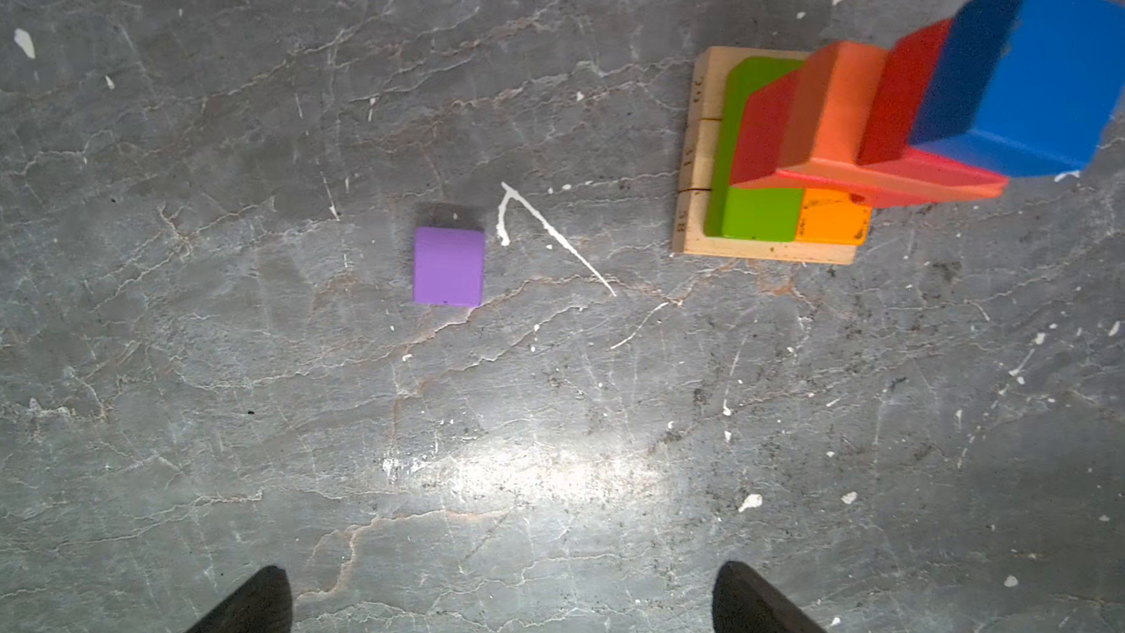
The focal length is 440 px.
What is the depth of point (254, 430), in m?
0.213
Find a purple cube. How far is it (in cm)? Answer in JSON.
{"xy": [450, 250], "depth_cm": 18.2}
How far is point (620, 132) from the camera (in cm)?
18.8
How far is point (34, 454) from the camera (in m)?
0.214
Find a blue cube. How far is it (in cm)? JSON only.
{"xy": [1021, 97], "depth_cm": 9.0}
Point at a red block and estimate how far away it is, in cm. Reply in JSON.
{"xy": [887, 153], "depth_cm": 11.1}
